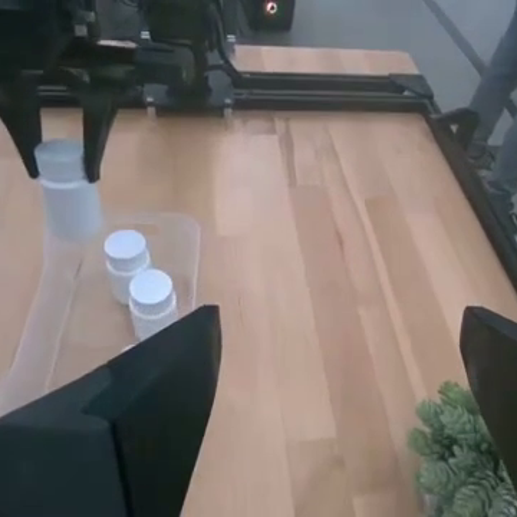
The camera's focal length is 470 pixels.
For the bottle @ column 128, row 260, what's the left/right correction for the gripper? Report lengths in mm.
158 to the left

Teleop check — nudging the hand 110 mm forward, would it still be short of the bottle @ column 128, row 260? Yes or no?
Yes

how far left-right is the plant relative to the hand
Report lengths in mm.
98 to the right

Estimate the distance between the camera and the plant. Report lengths in mm.
298

